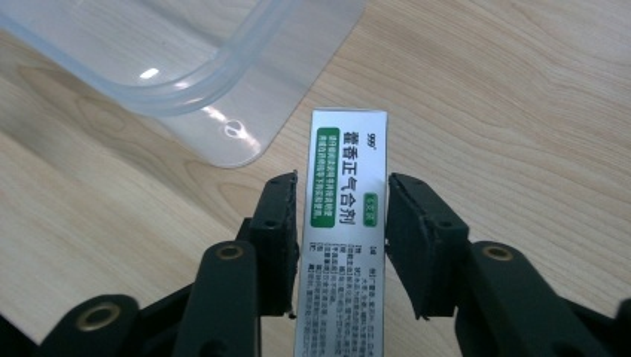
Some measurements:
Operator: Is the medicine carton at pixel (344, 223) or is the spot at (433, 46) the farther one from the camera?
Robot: I think the spot at (433, 46).
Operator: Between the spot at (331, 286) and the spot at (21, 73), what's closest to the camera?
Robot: Should be the spot at (331, 286).
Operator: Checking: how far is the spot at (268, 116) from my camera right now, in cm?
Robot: It's roughly 21.9 cm from the lens.
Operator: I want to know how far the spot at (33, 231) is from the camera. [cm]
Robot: Around 20.5 cm.
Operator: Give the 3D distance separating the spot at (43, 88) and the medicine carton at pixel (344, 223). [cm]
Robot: Around 26.0 cm.
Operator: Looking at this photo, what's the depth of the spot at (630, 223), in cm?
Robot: About 19.5 cm.
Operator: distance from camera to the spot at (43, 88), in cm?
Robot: Approximately 23.3 cm.
